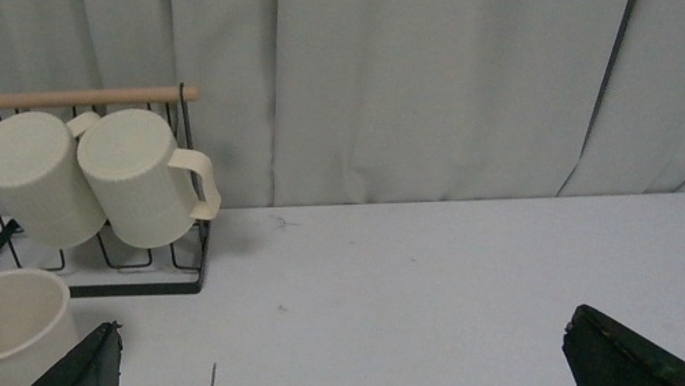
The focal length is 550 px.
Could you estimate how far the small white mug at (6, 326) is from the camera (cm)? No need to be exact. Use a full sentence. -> Along the camera's viewing axis, the small white mug at (6, 326) is 41 centimetres out.
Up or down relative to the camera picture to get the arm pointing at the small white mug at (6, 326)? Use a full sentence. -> In image space, the end effector points at the small white mug at (6, 326) after moving down.
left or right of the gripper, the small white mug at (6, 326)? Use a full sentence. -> Compared with the jaws, the small white mug at (6, 326) is off to the left.
